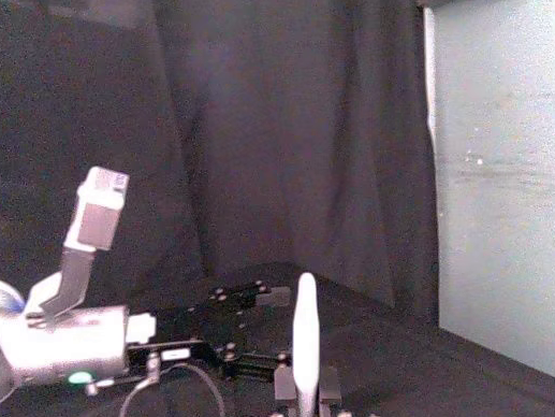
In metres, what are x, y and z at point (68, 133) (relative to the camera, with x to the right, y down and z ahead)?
(-0.345, -0.123, 0.697)

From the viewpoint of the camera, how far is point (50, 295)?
305 mm

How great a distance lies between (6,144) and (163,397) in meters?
0.48

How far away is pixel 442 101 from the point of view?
2.765 ft

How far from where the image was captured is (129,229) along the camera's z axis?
30.07 inches

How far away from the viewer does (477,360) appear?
47.4 cm

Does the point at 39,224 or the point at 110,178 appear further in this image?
the point at 39,224

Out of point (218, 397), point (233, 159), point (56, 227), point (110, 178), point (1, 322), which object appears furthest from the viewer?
point (233, 159)

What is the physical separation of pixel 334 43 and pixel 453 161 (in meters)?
0.33

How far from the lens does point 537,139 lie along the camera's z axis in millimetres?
699

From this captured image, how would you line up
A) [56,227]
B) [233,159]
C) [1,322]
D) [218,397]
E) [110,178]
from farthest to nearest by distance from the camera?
[233,159] > [56,227] > [218,397] > [1,322] > [110,178]

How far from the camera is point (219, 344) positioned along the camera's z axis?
34.2 cm

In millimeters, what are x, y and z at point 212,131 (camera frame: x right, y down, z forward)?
(-123, -143, 798)

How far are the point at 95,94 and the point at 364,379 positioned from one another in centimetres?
60.1

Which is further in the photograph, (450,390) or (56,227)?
(56,227)

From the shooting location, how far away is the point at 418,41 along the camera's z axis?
822mm

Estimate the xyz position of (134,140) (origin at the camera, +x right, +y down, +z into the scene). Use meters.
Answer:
(-0.249, -0.119, 0.741)

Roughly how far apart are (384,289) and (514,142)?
1.300 ft

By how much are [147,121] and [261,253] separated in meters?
0.35

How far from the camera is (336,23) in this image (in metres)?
0.81

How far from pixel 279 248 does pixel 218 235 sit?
14.0 cm

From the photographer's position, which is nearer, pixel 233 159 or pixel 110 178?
pixel 110 178

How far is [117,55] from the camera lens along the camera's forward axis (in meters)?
0.71
